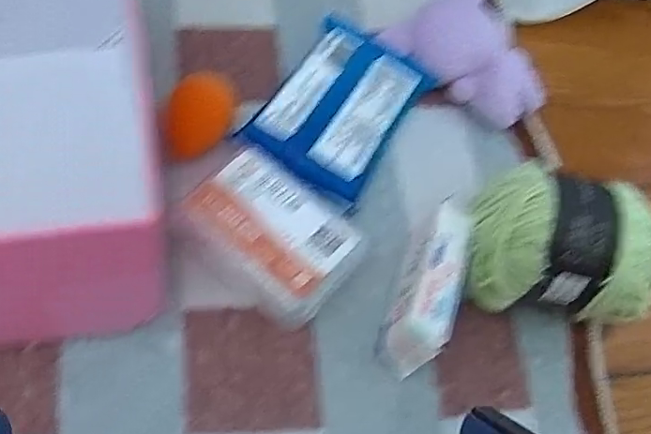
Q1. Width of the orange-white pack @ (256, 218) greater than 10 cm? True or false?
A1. False

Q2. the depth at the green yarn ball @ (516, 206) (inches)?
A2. 13.3 in

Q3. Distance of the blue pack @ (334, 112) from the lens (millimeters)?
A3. 410 mm

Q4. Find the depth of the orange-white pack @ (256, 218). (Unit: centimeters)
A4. 36.0 cm

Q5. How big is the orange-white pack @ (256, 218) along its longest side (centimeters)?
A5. 8.8 cm

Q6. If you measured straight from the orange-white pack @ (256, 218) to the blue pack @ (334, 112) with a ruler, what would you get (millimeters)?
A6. 96 mm

